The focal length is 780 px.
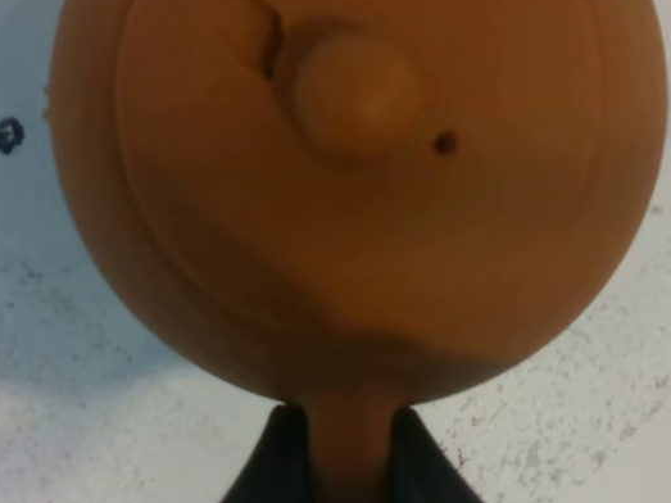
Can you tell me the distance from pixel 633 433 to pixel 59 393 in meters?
0.139

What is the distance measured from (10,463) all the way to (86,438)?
1.9 centimetres

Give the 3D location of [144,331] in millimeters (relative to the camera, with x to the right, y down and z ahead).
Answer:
(-45, 19, 185)

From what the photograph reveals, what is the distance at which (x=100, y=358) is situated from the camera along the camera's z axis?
0.185 m

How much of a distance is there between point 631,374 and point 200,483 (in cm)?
10.8

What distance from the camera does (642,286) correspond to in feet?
0.632

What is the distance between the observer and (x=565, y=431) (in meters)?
0.195

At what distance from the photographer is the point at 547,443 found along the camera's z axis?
0.640 ft

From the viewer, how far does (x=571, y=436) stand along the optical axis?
0.641 feet

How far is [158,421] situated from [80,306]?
33 mm

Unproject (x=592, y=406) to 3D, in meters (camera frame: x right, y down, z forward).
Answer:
(0.063, 0.038, 0.195)

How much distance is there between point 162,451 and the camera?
188 mm

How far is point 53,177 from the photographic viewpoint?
0.179 metres

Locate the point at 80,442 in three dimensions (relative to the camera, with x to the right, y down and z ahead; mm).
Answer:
(-61, 45, 187)

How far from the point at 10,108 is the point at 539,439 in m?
0.147

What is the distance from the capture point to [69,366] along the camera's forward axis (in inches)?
7.26

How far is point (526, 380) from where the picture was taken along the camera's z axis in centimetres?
19.4
